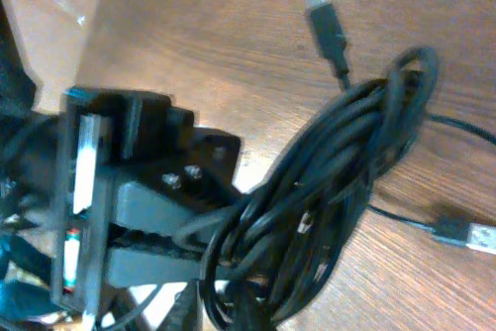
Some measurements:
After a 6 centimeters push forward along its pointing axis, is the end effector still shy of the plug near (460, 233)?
yes

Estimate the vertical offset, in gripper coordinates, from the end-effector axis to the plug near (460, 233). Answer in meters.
down by 0.030

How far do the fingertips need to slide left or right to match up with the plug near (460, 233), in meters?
right by 0.131

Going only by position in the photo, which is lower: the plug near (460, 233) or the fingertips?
the fingertips

